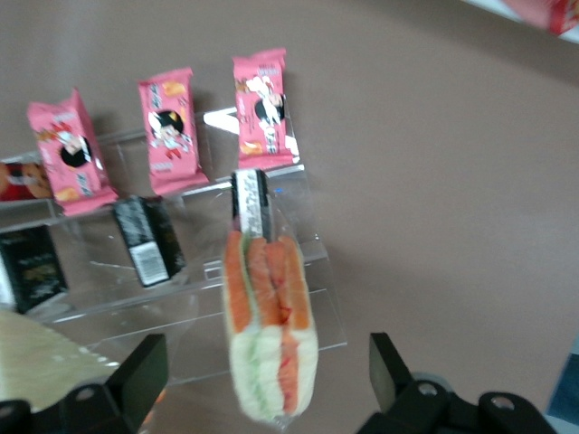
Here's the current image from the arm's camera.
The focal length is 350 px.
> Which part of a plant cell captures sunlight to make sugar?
The chloroplast
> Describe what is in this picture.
Pink snack packets, small black packages and a wrapped filled bread roll sit on a clear stepped stand on a plain grey-brown surface, with black gripper fingers at the bottom edge.
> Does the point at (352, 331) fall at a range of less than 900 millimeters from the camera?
yes
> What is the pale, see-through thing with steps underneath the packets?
A clear plastic display stand
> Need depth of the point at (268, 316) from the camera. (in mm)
About 182 millimeters from the camera.
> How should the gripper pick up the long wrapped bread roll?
Grip it lightly across its sides so the soft bread and filling don't get squashed.
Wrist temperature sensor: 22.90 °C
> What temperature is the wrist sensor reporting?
The wrist sensor is reporting 22.90 °C.
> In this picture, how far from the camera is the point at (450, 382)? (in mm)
Estimated at 443 millimeters.
